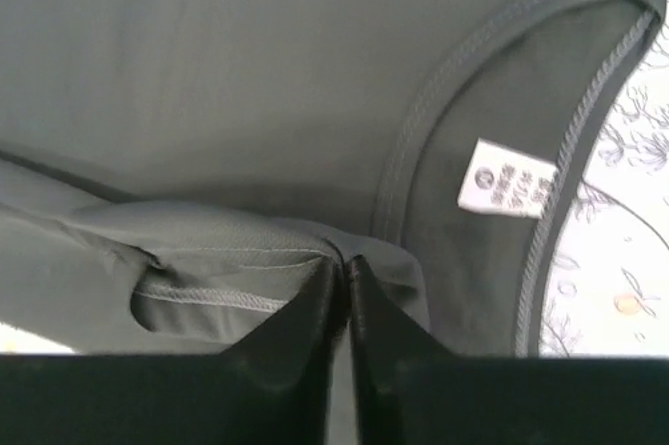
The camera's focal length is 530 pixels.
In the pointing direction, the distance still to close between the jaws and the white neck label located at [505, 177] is five centimetres.
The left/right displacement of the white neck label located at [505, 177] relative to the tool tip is six centimetres right.
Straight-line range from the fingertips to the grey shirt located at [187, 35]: thirteen centimetres.
